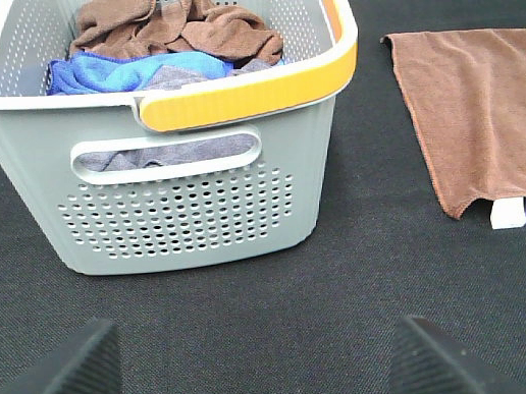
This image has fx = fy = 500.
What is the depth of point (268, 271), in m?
0.432
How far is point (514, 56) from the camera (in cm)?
62.8
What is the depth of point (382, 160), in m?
0.518
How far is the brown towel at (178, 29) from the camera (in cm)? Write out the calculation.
True span ~ 22.5 cm
Opposite edges: (77, 26), (277, 33)
Span in the image = sqrt((277 - 77)**2 + (33 - 26)**2) = 200 px
Depth = focal length * true span / span in the image = 500 * 22.5 / 200 = 56.2 cm
